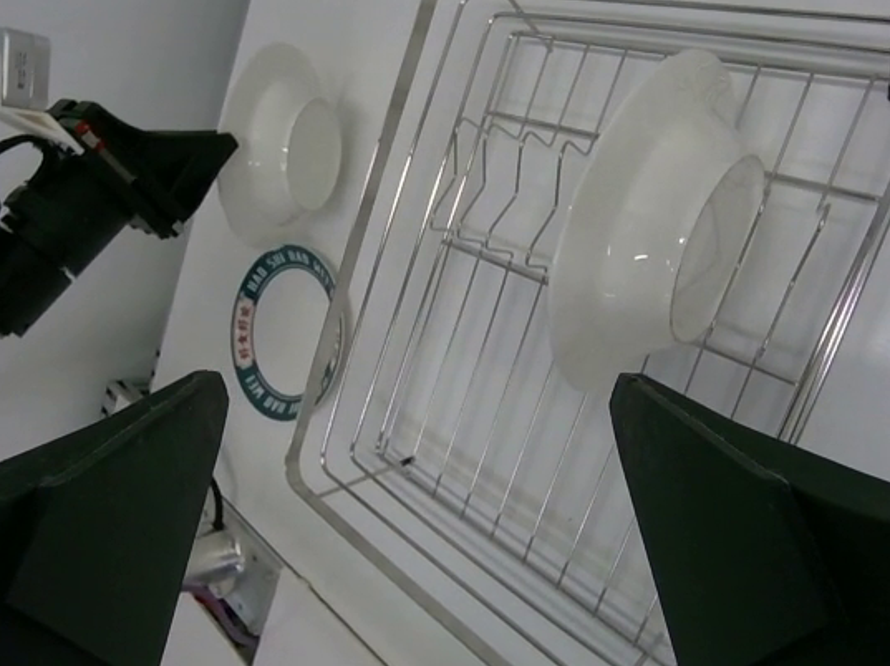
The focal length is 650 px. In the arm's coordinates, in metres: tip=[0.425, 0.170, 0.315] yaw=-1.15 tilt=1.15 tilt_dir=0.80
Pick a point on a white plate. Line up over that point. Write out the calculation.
White plate: pixel (668, 194)
Where the gripper would land: (758, 388)
Error right in the picture ≈ 0.005 m (measured in the arm's xy plane; from this camera angle, the point appears left of the landing spot)
Error up in the picture ≈ 0.084 m
Picture right, in the arm's axes = (cos(yaw), sin(yaw)) = (cos(-1.15), sin(-1.15)) = (0.408, -0.913)
Picture up, in the arm's axes = (-sin(yaw), cos(yaw)) = (0.913, 0.408)
Move = error right × picture right + error up × picture up = 0.005 × (0.408, -0.913) + 0.084 × (0.913, 0.408) = (0.079, 0.030) m
New position = tip + move = (0.425, 0.170) + (0.079, 0.030) = (0.504, 0.200) m
Distance to move = √(0.079² + 0.030²) = 0.085 m
Lined up already (within 0.02 m)? 0.085 ≥ 0.02, so no
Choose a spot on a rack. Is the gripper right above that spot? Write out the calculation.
Rack: pixel (454, 458)
Where the gripper would land: (758, 388)
Error right in the picture ≈ -0.234 m
Error up in the picture ≈ -0.052 m
Picture right, in the arm's axes = (cos(yaw), sin(yaw)) = (cos(-1.15), sin(-1.15)) = (0.408, -0.913)
Picture up, in the arm's axes = (-sin(yaw), cos(yaw)) = (0.913, 0.408)
Move = error right × picture right + error up × picture up = -0.234 × (0.408, -0.913) + (-0.052) × (0.913, 0.408) = (-0.143, 0.192) m
New position = tip + move = (0.425, 0.170) + (-0.143, 0.192) = (0.282, 0.362) m
Distance to move = √((-0.143)² + 0.192²) = 0.239 m
Lined up (within 0.02 m)? 0.239 ≥ 0.02, so no
